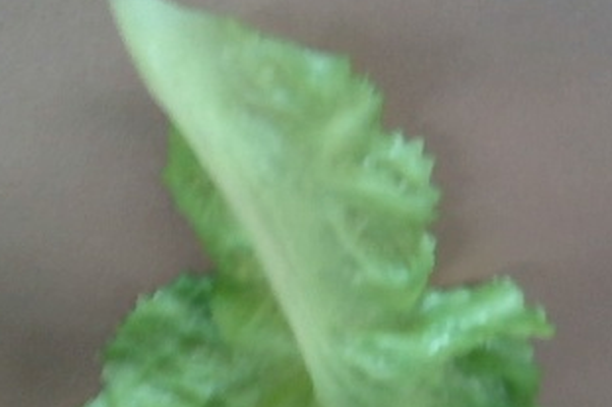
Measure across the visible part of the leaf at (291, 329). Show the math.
True span ≈ 9.8 cm
Endpoints: (129, 312), (532, 356)
Span in the image = √((532 - 129)² + (356 - 312)²) = 405 px
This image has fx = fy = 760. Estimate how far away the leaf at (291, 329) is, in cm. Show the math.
Distance = focal length × true span / span in the image = 760 × 9.8 / 405 = 18.4 cm
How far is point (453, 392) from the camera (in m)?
0.19
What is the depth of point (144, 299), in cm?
17.9
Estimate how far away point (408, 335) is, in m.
0.17
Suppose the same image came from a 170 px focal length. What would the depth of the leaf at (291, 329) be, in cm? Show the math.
Distance = focal length × true span / span in the image = 170 × 9.8 / 405 = 4.1 cm
